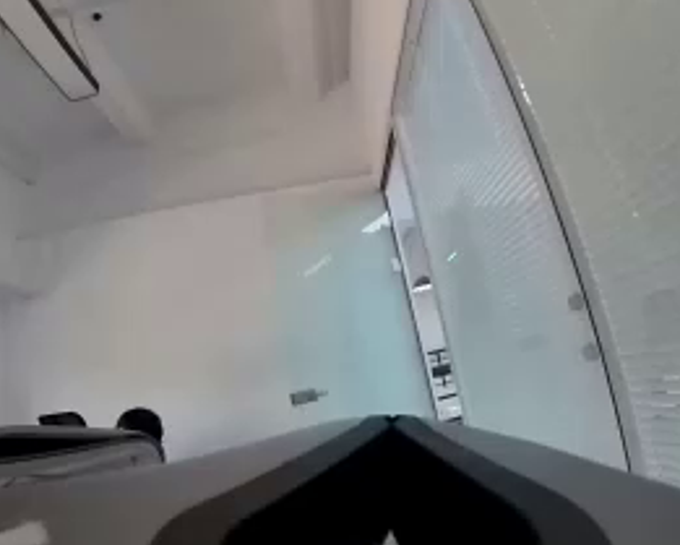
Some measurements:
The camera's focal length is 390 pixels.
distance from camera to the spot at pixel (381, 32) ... 151.4 cm.
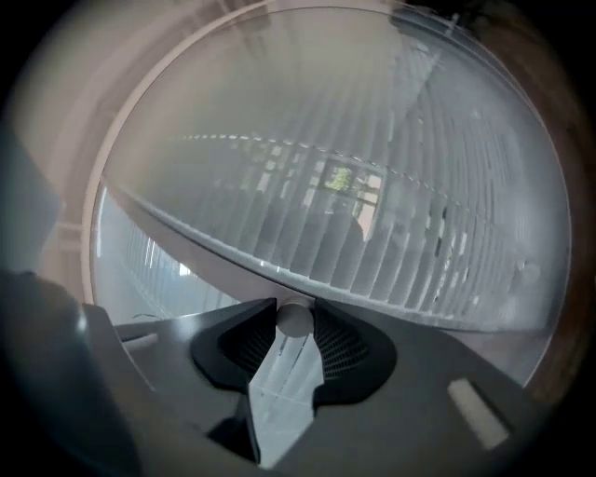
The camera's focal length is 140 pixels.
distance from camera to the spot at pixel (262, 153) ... 12.7 cm.
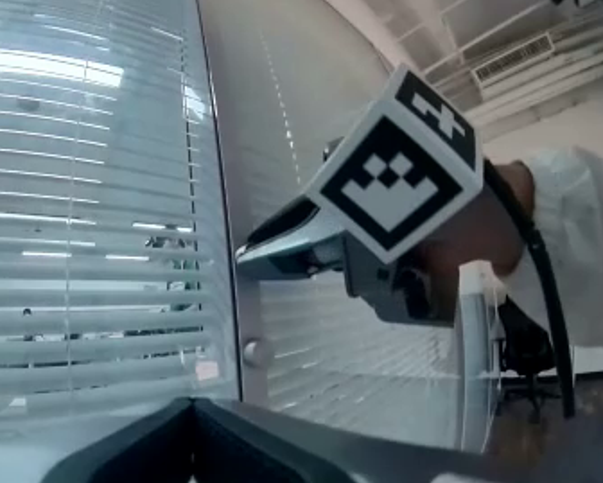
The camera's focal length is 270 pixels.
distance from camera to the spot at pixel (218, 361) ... 22.1 cm.
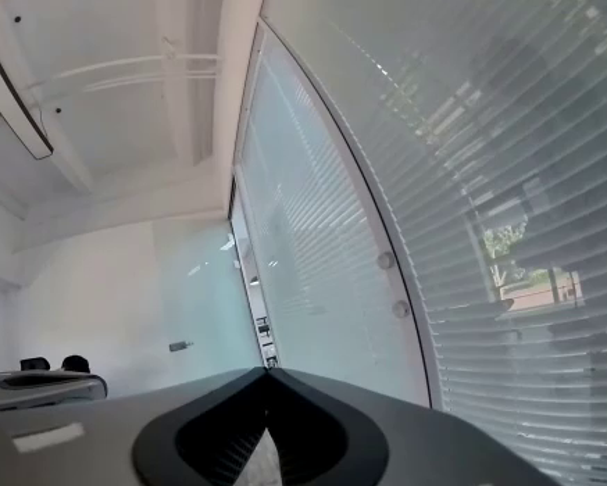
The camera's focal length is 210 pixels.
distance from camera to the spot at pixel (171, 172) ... 212.7 cm.
